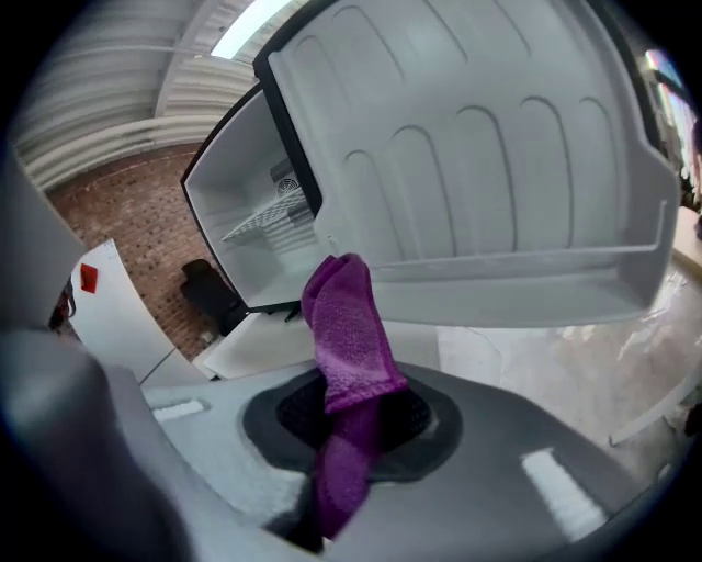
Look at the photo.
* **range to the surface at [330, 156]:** 16.2 cm
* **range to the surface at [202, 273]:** 118.2 cm
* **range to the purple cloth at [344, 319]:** 8.5 cm
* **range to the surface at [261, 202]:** 47.9 cm
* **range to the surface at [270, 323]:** 41.6 cm
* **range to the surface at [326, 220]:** 17.0 cm
